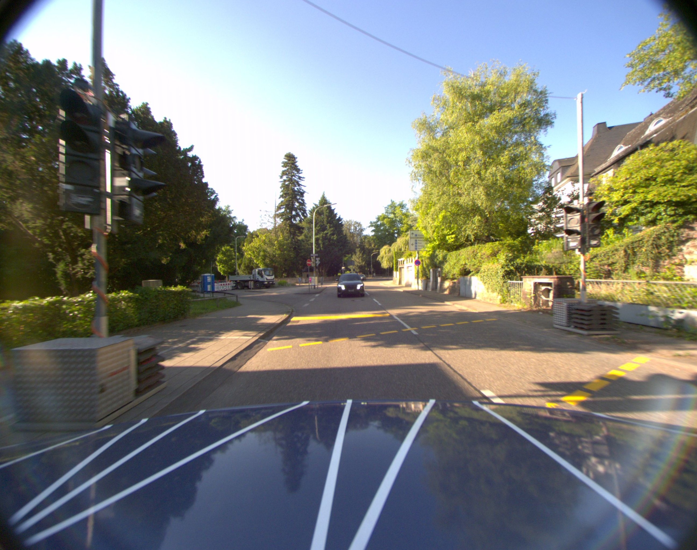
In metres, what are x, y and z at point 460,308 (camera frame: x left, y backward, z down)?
(-5.21, -11.53, 1.46)

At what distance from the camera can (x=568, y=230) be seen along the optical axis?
20.8ft

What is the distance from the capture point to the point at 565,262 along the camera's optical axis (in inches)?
445

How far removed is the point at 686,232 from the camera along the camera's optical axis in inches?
388

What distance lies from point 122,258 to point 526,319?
12519mm

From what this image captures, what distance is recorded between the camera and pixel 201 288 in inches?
1164

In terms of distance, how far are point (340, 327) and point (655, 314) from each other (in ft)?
26.6

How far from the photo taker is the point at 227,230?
46.7 ft

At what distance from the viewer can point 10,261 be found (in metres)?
14.3

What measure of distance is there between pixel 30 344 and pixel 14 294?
1070 inches

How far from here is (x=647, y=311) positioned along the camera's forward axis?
6.29 metres

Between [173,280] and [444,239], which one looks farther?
[444,239]

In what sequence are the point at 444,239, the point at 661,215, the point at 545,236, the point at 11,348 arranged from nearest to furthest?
the point at 11,348, the point at 661,215, the point at 545,236, the point at 444,239

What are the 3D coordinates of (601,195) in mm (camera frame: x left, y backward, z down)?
(-12307, -11982, -4012)

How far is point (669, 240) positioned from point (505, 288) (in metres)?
6.34

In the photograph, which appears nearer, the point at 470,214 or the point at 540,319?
the point at 540,319

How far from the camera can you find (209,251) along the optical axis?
44.1 ft

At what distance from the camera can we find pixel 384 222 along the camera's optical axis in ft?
187

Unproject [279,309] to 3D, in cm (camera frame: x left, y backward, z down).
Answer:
(352, -1221, 160)

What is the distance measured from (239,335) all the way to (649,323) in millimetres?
10170

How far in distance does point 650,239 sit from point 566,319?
8314 mm

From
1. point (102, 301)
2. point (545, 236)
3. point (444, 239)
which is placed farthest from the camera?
point (444, 239)
